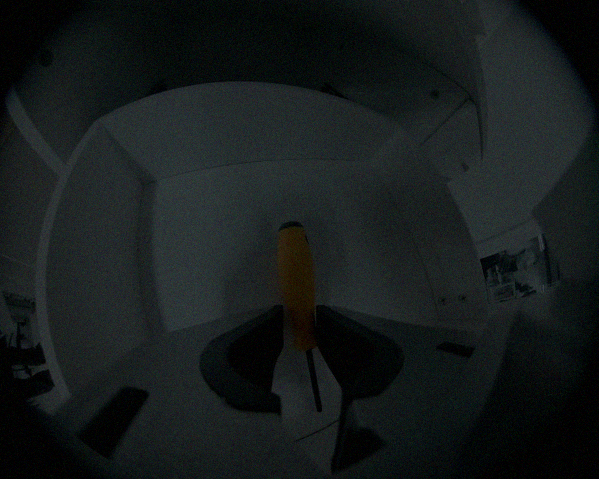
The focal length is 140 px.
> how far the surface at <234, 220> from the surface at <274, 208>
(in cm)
3.8
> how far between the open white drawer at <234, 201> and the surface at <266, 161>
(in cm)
6.0
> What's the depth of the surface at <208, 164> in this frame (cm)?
11.6
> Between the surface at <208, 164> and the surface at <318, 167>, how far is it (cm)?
12.2
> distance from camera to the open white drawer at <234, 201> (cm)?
11.9
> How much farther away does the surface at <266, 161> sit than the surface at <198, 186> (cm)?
2.8
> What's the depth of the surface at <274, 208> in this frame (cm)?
12.8
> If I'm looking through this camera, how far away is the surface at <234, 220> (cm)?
11.4
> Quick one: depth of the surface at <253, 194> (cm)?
12.7
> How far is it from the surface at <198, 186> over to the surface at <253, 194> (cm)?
5.4
